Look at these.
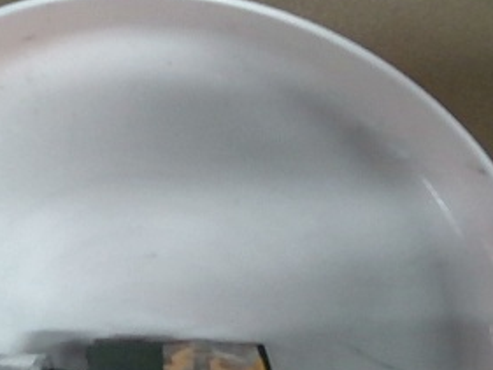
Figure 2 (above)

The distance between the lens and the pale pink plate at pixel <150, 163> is 0.157 m.
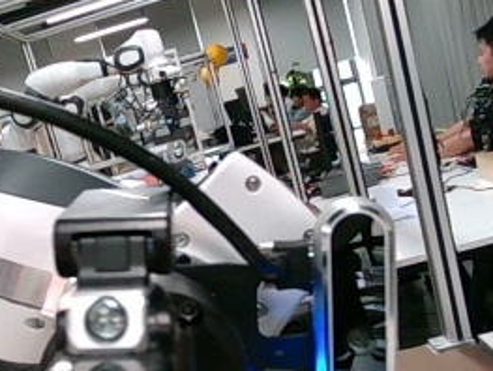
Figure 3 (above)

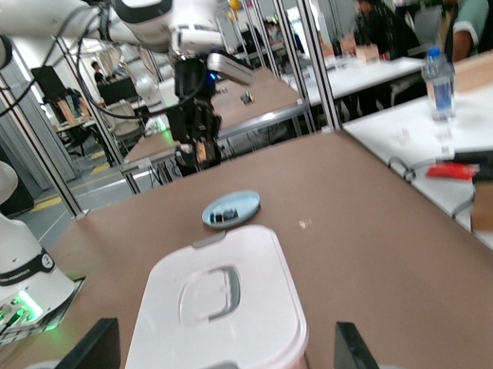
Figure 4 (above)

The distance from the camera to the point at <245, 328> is 0.436 m.
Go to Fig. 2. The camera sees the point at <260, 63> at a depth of 0.147 m.
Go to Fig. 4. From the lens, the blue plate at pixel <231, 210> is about 1.105 m away.
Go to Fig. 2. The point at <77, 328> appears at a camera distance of 0.168 m.
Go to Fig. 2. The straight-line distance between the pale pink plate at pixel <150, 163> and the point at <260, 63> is 0.035 m.
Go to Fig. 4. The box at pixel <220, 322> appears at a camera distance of 0.460 m.
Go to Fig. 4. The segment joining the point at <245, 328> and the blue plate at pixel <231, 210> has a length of 0.677 m.
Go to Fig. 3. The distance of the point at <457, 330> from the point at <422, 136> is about 0.353 m.
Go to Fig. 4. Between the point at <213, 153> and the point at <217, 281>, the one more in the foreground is the point at <217, 281>.
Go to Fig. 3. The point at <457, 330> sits 1.340 m from the camera.
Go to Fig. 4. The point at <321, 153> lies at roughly 1.309 m from the camera.
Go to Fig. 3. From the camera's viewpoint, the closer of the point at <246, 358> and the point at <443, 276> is the point at <246, 358>.
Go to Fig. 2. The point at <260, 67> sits 0.148 m from the camera.
